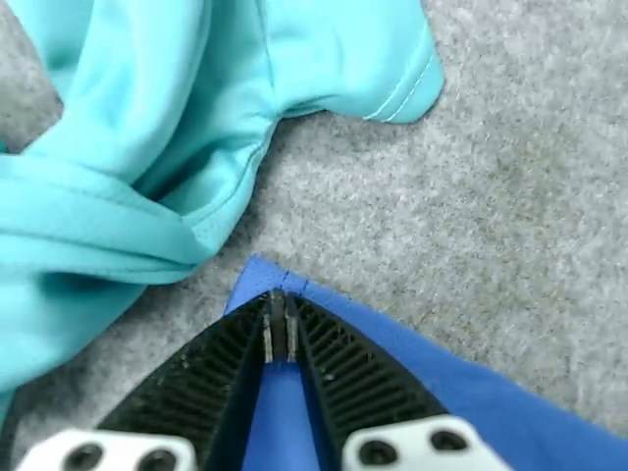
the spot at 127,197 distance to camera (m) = 0.088
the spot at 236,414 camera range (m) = 0.092
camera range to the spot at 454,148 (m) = 0.140
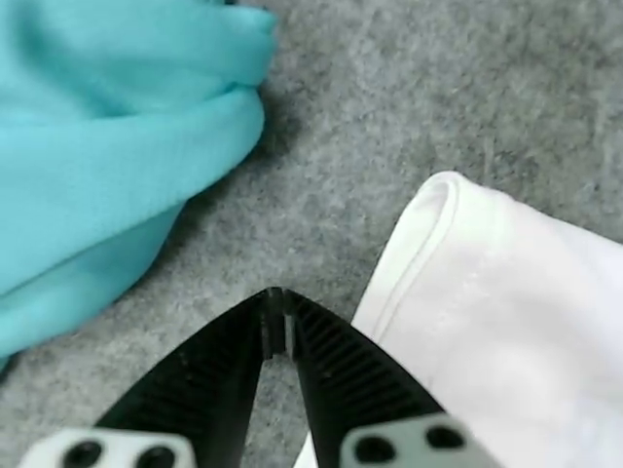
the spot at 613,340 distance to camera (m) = 0.126
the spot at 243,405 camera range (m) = 0.096
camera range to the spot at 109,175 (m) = 0.083
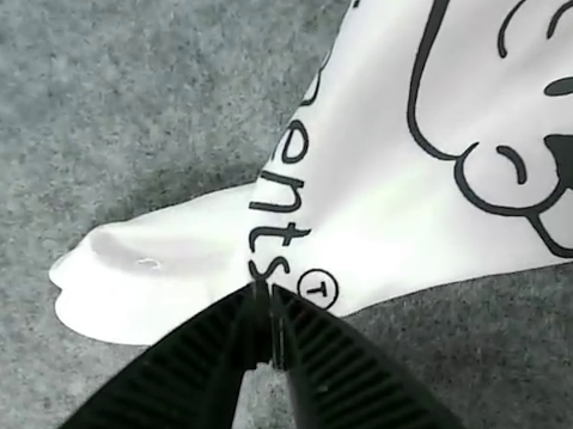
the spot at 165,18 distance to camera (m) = 0.149
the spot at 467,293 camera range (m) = 0.179
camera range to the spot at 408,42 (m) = 0.133
